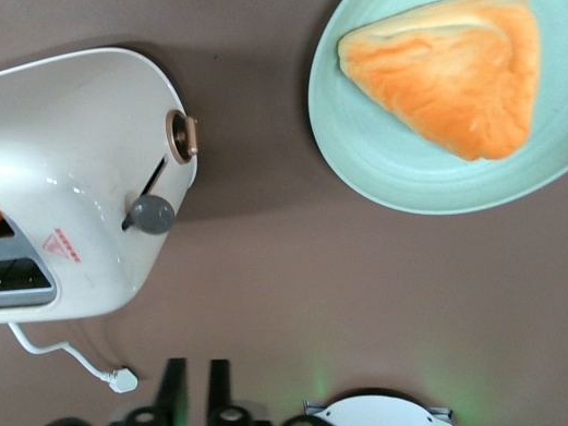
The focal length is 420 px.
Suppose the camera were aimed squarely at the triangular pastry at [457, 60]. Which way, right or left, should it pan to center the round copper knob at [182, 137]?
Left.

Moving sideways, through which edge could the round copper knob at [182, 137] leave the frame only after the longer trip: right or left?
Right.

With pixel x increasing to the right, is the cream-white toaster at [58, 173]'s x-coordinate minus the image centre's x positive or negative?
Negative.

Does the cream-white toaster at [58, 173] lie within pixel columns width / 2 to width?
No.

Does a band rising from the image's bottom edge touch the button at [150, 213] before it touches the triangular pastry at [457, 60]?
Yes.

